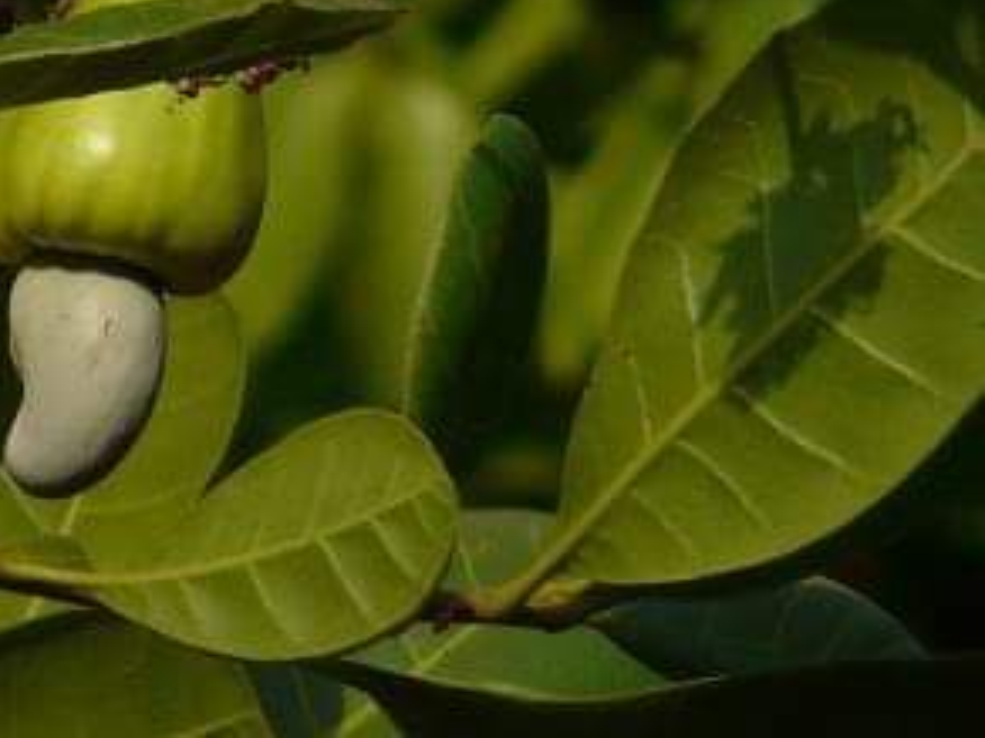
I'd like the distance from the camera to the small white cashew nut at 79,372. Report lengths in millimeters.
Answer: around 937 mm
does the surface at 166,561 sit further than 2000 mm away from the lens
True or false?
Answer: false
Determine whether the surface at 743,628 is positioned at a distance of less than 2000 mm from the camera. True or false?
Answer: true
